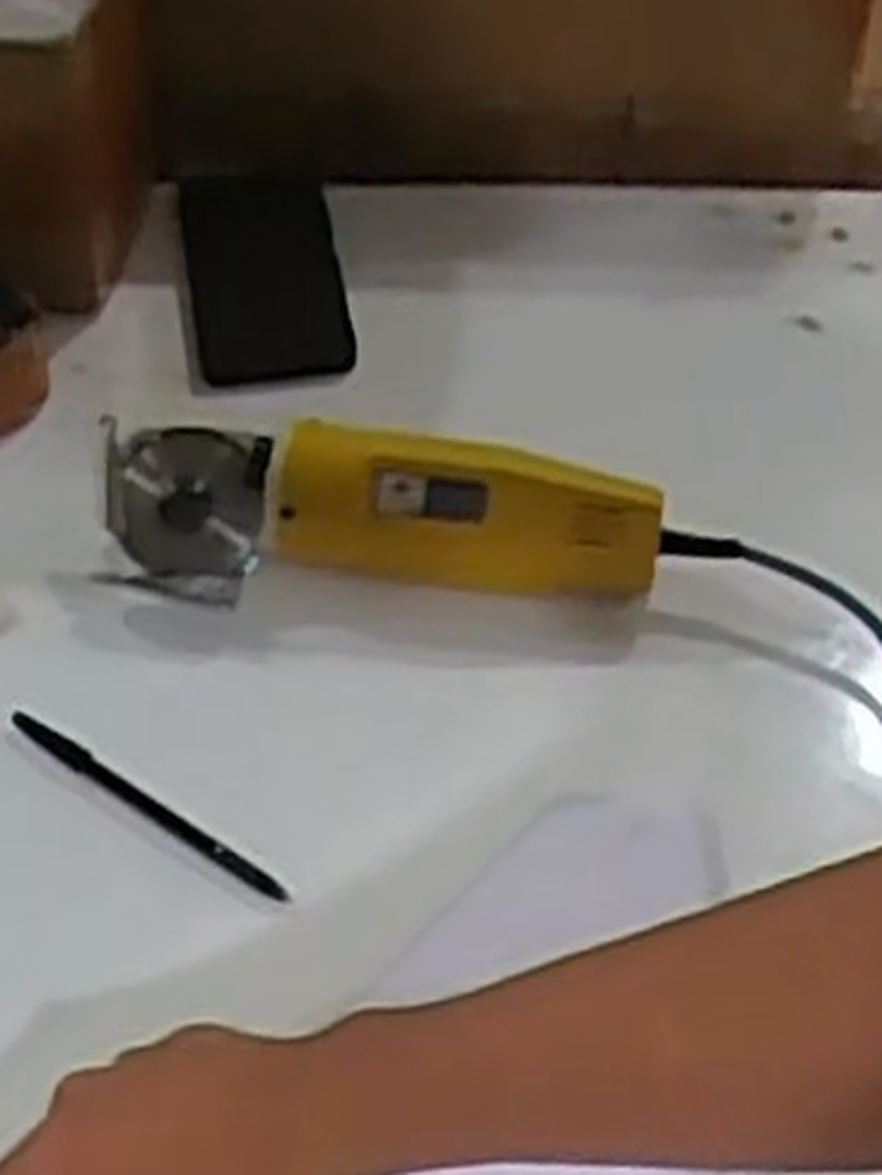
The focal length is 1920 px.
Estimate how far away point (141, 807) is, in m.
0.738
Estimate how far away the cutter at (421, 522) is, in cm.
82.7
